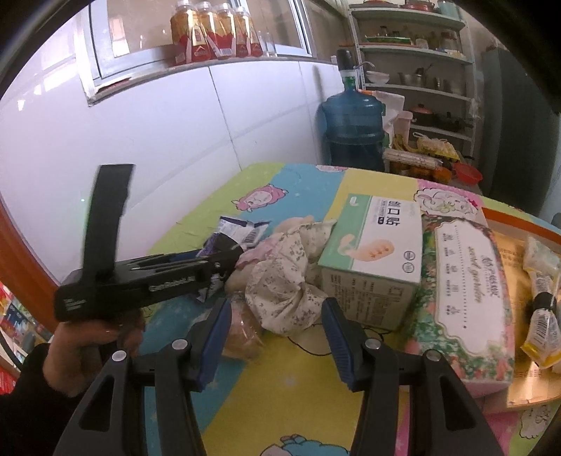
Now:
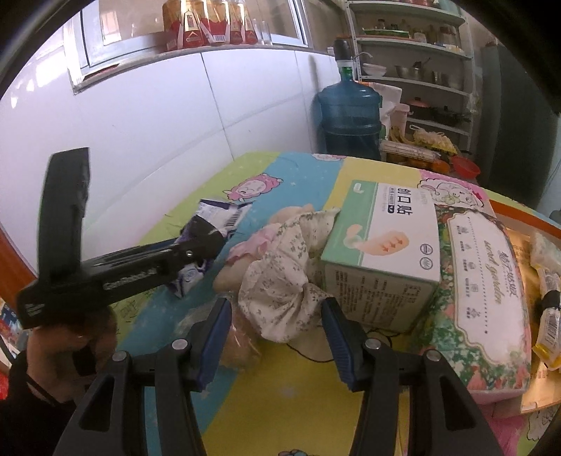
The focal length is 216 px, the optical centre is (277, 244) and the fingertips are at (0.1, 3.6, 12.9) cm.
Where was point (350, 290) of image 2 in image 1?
[343, 291]
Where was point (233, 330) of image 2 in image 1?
[241, 324]
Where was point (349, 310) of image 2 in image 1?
[344, 310]
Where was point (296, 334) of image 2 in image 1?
[292, 327]
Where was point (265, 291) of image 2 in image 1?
[267, 287]
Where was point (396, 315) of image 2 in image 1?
[385, 314]
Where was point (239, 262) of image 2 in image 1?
[248, 267]
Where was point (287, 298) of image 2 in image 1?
[287, 295]
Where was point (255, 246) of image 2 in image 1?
[262, 253]
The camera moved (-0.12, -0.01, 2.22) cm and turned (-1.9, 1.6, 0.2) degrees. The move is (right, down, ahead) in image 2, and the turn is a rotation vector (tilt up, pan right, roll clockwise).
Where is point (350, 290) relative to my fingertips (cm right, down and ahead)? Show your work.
Match in image 1: (343, 291)
Lens distortion: small
Without the rotation = (343, 291) rotated by (1.9, -1.6, -0.2) degrees = (336, 283)
Parallax in x = 336 - 350 = -14 px
Pixels from centre = 336 - 277 = 59 px
Depth = (focal length × move right - pixels from centre × move ahead) / parallax = (216 × (-0.12) - 59 × 2.22) / (-14) = (-25.92 - 130.98) / (-14) = -156.9 / (-14) = 11.2 cm
Right of the camera ≈ 4.0 cm
Down from the camera ≈ 2.5 cm
Offset = (right, down, depth) - fingertips = (4.0, 2.5, 11.2) - (0.1, 3.6, 12.9) = (3.9, -1.1, -1.7) cm
Between the fingers? maybe
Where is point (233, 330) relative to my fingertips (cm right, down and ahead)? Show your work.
Match in image 1: (241, 324)
Lens distortion: small
Without the rotation = (241, 324) rotated by (1.9, -1.6, -0.2) degrees = (235, 316)
Parallax in y = 316 - 330 = -14 px
Pixels from centre = 316 - 244 = 72 px
Depth = (focal length × move down - pixels from centre × move ahead) / parallax = (216 × (-0.01) - 72 × 2.22) / (-14) = (-2.16 - 159.84) / (-14) = -162 / (-14) = 11.6 cm
Right of the camera ≈ -2.5 cm
Down from the camera ≈ 4.9 cm
Offset = (right, down, depth) - fingertips = (-2.5, 4.9, 11.6) - (0.1, 3.6, 12.9) = (-2.6, 1.3, -1.3) cm
Between the fingers? maybe
